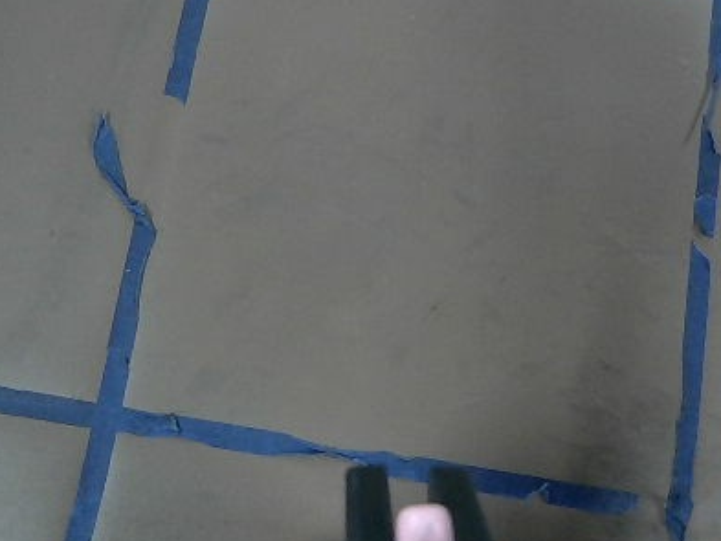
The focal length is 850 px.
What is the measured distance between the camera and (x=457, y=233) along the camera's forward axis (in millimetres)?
364

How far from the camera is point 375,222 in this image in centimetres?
36.1

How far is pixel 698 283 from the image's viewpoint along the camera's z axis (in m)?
0.372

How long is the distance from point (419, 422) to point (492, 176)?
0.359 ft

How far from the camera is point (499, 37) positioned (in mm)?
375

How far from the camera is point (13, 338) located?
341 millimetres

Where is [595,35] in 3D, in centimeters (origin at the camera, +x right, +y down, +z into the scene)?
(10.7, -10.7, 38.0)

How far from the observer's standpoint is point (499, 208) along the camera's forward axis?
367 mm

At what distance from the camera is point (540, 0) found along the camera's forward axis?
0.379m

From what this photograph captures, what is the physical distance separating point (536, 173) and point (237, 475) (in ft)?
0.587

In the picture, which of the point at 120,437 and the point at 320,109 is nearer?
the point at 120,437

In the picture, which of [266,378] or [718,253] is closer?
[266,378]

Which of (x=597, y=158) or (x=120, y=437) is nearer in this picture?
(x=120, y=437)

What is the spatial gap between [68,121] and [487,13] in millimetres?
189

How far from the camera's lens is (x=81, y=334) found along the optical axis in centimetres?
34.4

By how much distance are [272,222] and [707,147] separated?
7.77 inches

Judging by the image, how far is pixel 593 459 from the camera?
36.0cm

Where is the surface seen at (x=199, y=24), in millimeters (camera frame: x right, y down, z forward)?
(-70, -107, 362)

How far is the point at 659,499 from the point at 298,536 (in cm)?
15.0

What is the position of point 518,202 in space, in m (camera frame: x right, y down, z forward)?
(0.069, -0.030, 0.368)

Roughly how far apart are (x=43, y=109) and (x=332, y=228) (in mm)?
132
